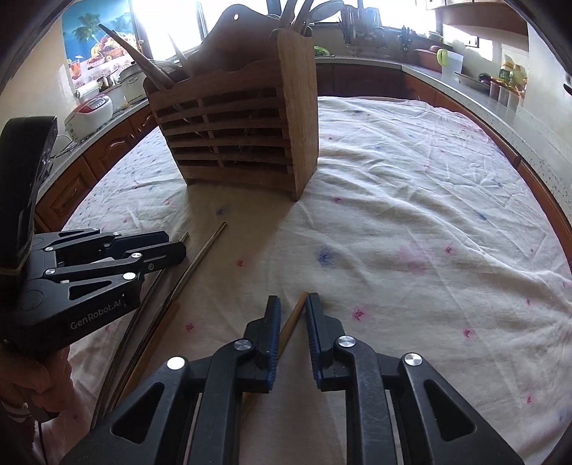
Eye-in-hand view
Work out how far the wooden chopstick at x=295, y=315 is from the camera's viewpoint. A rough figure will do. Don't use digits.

twelve centimetres

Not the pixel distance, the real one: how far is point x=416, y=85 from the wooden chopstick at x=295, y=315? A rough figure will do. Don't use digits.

one hundred centimetres

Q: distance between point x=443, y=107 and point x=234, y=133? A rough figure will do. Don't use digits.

sixty-eight centimetres

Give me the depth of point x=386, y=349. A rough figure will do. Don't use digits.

ten centimetres

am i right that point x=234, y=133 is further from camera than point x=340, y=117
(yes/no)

no

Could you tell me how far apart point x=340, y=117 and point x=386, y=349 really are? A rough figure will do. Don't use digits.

thirty-two centimetres

